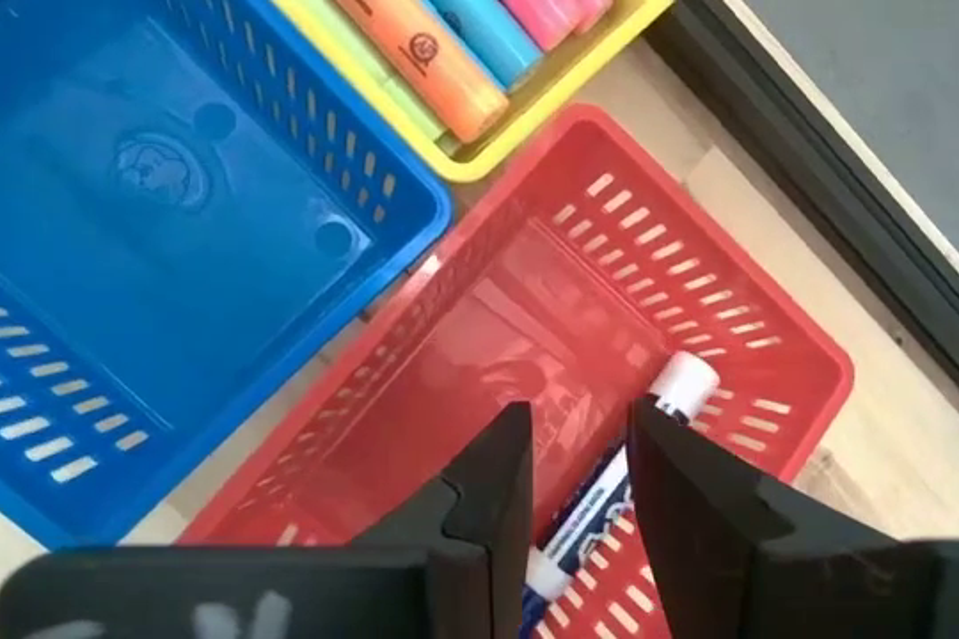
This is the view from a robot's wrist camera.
How far apart sideways are the gripper tips and the blue basket near (199, 205), and in what direction (cm)? A rough figure will do. -> 11 centimetres to the left
How far must the fingertips go to be at the red basket near (586, 277) (cm)? A rough figure will do. -> 10 centimetres
Tell me whether the jaws would still fall short of the blue basket near (199, 205) once pushed 20 centimetres along their axis. Yes or no? -> no
Determine whether the yellow basket near (579, 59) is within 6 centimetres of the end-effector fingertips. Yes or no? -> no
On the wrist camera, does the arm need to shift up or down to be pointed dead at the blue basket near (199, 205)? -> up
